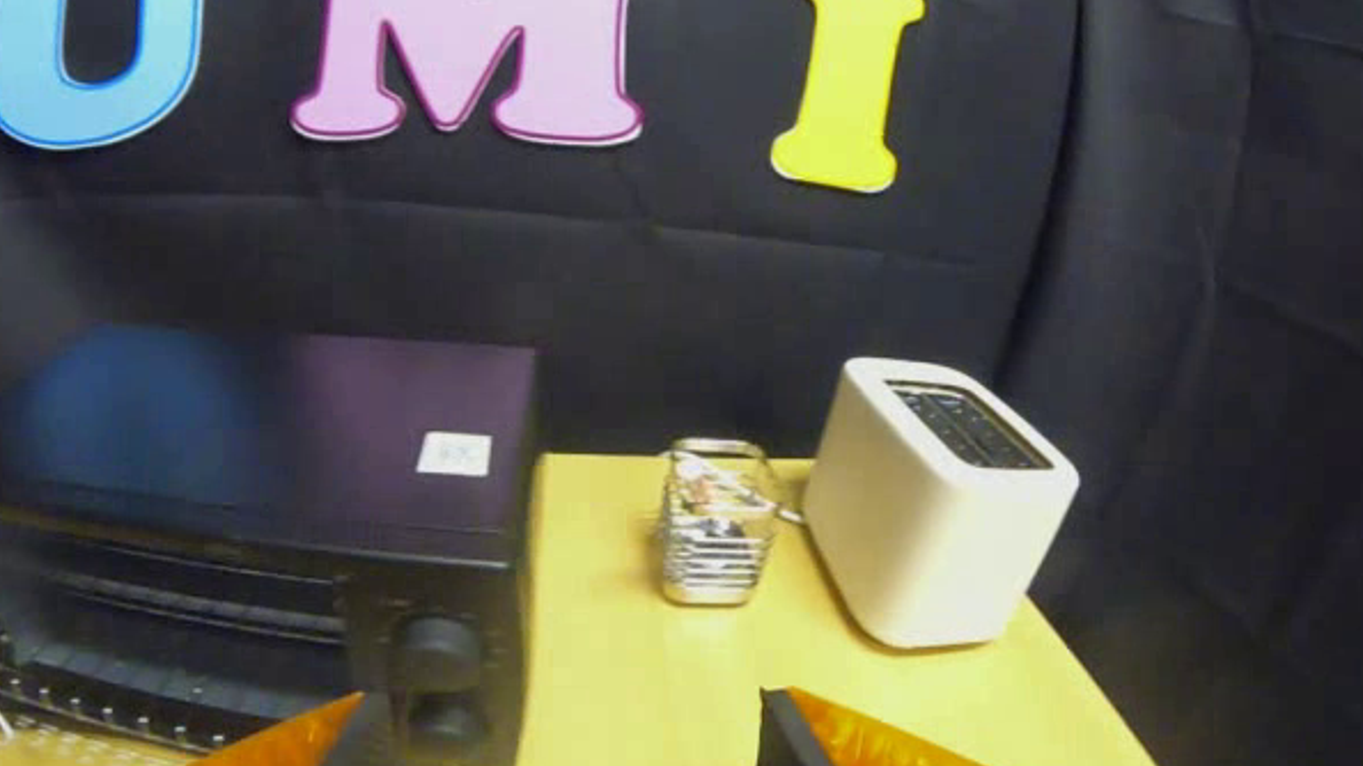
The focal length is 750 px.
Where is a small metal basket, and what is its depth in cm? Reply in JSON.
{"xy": [719, 524], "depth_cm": 50.1}
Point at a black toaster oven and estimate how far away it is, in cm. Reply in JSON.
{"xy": [232, 558], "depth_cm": 26.1}
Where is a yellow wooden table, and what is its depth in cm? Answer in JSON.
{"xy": [577, 627], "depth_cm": 47.6}
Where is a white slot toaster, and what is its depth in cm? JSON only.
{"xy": [939, 501], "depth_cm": 40.8}
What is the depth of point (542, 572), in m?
0.537
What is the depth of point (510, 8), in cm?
65.7
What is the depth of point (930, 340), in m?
0.885
